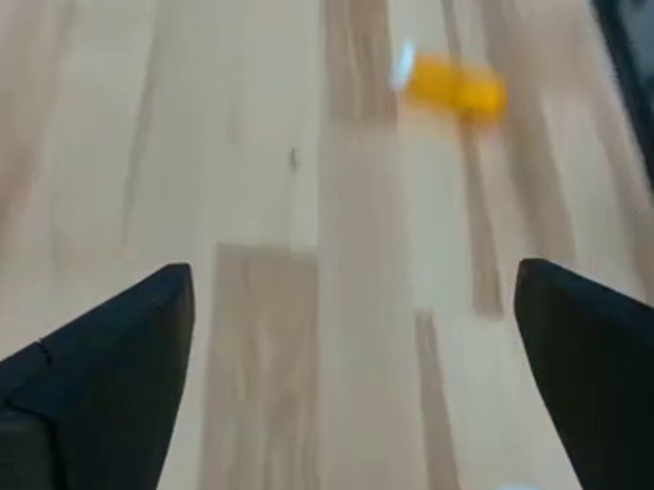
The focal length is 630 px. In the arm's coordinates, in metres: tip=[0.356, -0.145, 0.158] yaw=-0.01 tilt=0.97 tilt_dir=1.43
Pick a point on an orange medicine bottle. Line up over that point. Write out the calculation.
Orange medicine bottle: at (456, 87)
Spot straight below the gripper: (250, 465)
Offset right in the picture ≈ 0.101 m
Offset up in the picture ≈ 0.187 m
Picture right, in the arm's axes = (cos(yaw), sin(yaw)) = (cos(-0.01), sin(-0.01)) = (1.000, -0.010)
Picture up, in the arm's axes = (-sin(yaw), cos(yaw)) = (0.010, 1.000)
Move = offset right · picture right + offset up · picture up = 0.101 · (1.000, -0.010) + 0.187 · (0.010, 1.000) = (0.103, 0.186) m
Target = tip + move = (0.356, -0.145) + (0.103, 0.186) = (0.459, 0.041) m
Distance to move = √(0.103² + 0.186²) = 0.213 m
Lined up before the move (within 0.02 m)? 0.213 ≥ 0.02, so no
